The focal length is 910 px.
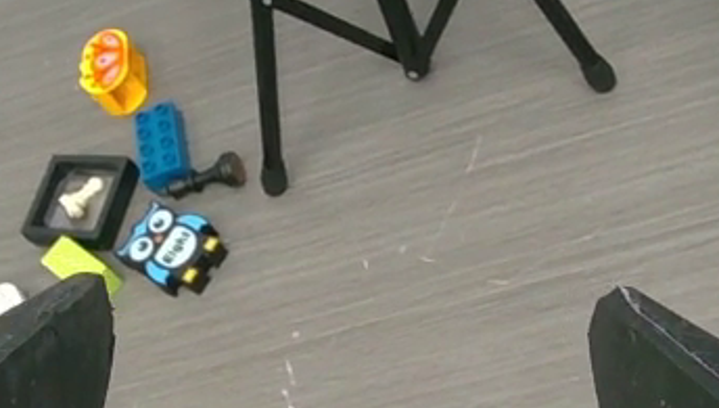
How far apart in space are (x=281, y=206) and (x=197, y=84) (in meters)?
0.144

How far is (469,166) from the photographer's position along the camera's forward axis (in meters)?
0.600

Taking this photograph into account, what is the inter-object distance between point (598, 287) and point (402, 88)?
0.208m

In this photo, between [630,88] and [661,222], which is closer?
[661,222]

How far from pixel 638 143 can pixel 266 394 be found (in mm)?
282

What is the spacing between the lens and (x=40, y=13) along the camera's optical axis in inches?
31.87

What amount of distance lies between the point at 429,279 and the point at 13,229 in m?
0.331

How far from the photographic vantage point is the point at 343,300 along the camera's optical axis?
1.892 feet

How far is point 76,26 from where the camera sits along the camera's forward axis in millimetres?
785

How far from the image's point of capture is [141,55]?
2.387 feet

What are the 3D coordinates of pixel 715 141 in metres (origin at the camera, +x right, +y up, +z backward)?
(0.221, 0.039, -0.558)

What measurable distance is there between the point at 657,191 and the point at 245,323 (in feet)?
0.895

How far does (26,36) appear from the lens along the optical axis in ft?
2.621

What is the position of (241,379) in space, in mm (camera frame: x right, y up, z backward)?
(-74, -110, -569)

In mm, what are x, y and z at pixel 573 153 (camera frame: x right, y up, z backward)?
(138, 32, -582)

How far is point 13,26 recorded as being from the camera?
0.813 metres

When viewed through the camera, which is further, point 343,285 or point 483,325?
point 343,285

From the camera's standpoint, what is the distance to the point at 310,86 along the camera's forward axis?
0.673 meters

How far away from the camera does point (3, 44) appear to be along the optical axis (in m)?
0.803

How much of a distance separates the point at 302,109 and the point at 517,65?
15.9 cm
